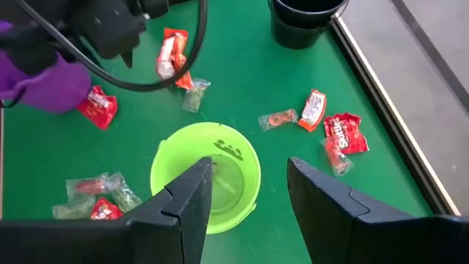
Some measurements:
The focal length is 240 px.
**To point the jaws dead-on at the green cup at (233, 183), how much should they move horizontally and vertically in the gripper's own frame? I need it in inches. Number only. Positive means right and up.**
+0, -7

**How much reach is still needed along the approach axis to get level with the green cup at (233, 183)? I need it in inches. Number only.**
10

